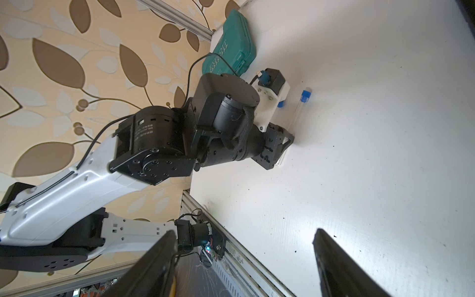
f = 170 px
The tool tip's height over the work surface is 23.6 cm.
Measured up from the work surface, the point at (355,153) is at 0.0 cm.
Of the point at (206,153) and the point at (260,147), the point at (206,153) is higher.
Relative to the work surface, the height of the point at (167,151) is 24.8 cm.
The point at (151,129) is 26.7 cm above the work surface.
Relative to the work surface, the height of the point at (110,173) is 30.0 cm.
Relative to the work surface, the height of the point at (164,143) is 25.3 cm.
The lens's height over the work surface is 30.1 cm.
